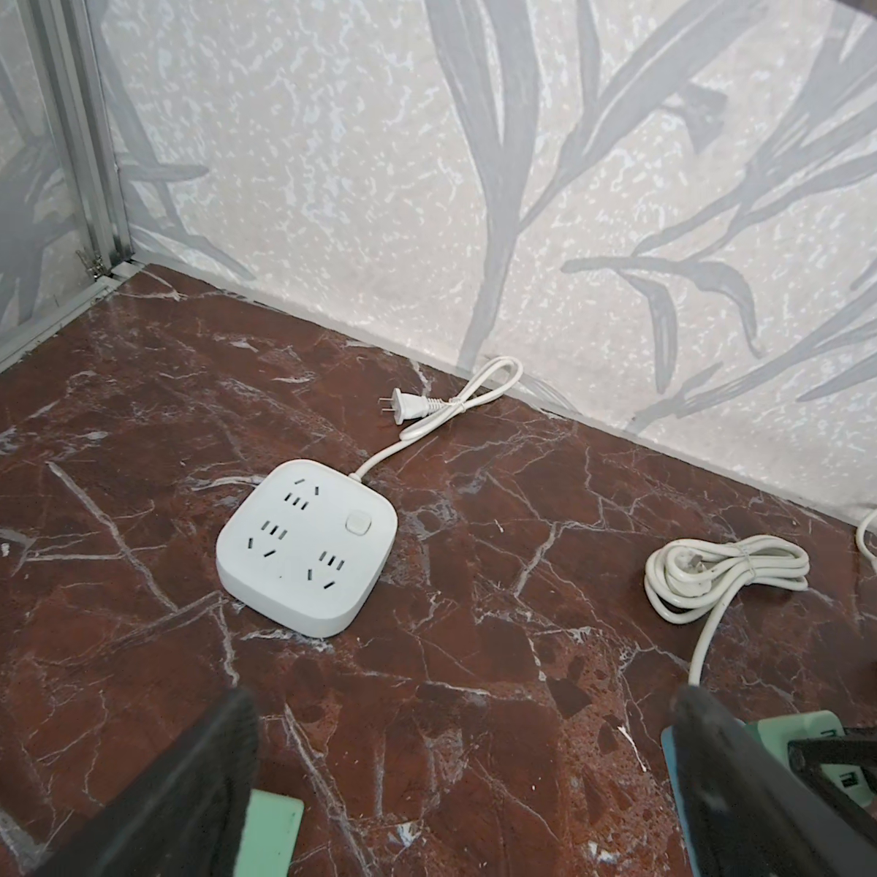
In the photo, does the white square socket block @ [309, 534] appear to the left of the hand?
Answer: yes
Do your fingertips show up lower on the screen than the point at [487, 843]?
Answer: No.
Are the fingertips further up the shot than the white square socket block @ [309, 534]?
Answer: No.
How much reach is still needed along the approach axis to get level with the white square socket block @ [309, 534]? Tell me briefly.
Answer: Looks like 204 millimeters.
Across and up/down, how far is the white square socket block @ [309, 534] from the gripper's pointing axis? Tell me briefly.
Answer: Move the gripper 100 millimeters left and 113 millimeters down.
